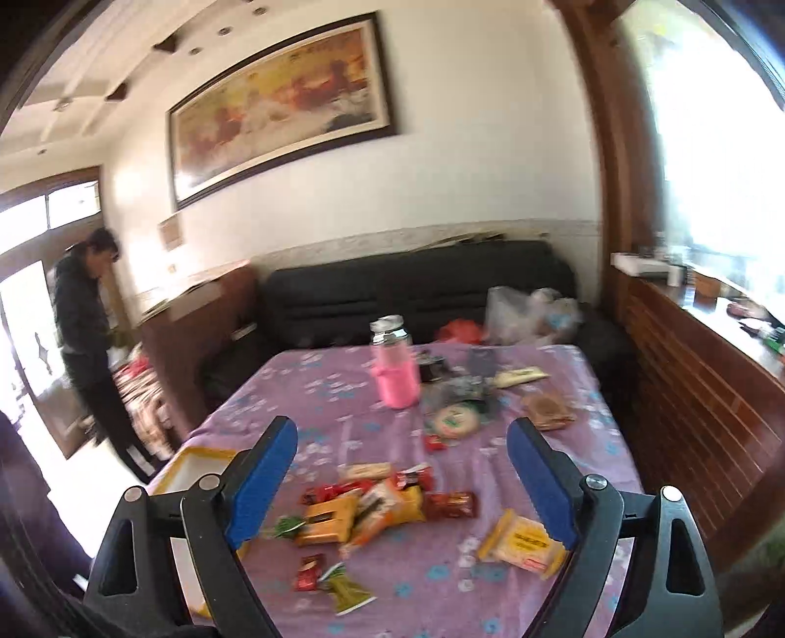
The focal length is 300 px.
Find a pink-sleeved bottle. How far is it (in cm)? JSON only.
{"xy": [395, 368], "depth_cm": 58.9}
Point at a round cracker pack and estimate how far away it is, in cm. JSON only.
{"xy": [457, 420], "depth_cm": 52.7}
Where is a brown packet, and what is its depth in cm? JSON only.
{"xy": [547, 410], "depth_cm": 47.9}
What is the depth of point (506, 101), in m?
1.261
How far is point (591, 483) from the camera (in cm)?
6.7
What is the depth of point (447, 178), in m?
1.547
